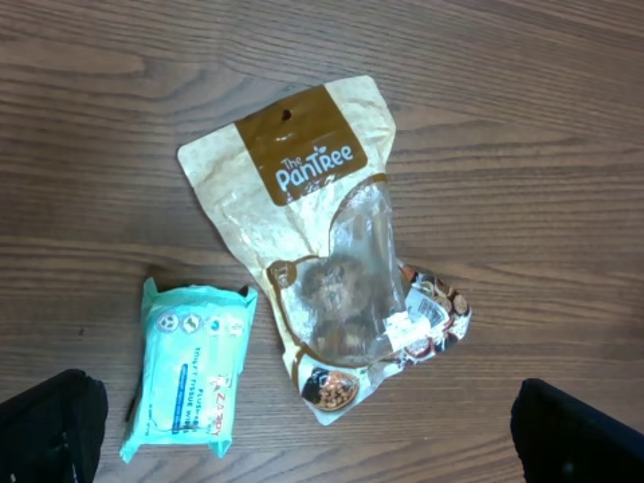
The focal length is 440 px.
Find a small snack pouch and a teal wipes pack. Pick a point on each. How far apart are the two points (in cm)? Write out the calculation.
Small snack pouch: at (417, 322), depth ≈ 30.6 cm
Teal wipes pack: at (189, 362), depth ≈ 29.3 cm
Gap in the image plane ≈ 15.9 cm
Depth gap = 30.6 − 29.3 = 1.3 cm
Straight-line distance = √(gap in the image plane² + depth gap²) = √(15.9² + 1.3²) = 16.0 cm
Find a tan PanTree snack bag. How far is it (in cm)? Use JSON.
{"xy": [330, 228], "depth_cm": 30.1}
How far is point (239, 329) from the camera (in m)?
0.307
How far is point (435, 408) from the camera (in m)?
0.387
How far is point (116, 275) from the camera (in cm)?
29.5
